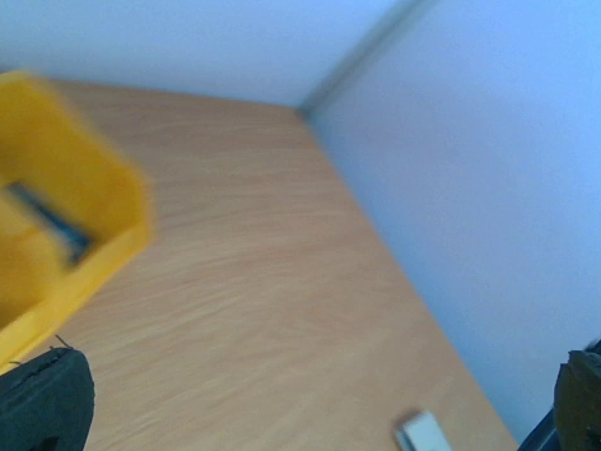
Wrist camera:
(1) Estimate depth: the spot at pixel 139,345.
Options: 43.9cm | 24.1cm
Solution: 43.9cm
(2) Estimate depth: the spot at pixel 178,303.
Options: 219.8cm | 49.2cm | 104.0cm
Solution: 49.2cm
(3) Estimate depth: the spot at pixel 133,175.
Options: 95.5cm | 43.7cm
Solution: 43.7cm
(4) Estimate depth: the spot at pixel 479,422.
Options: 71.9cm | 38.9cm
Solution: 71.9cm
(5) Estimate depth: the spot at pixel 111,333.
Options: 142.3cm | 42.8cm | 78.0cm | 259.6cm
Solution: 42.8cm
(6) Estimate depth: the spot at pixel 264,91.
Options: 82.6cm | 154.9cm
Solution: 82.6cm
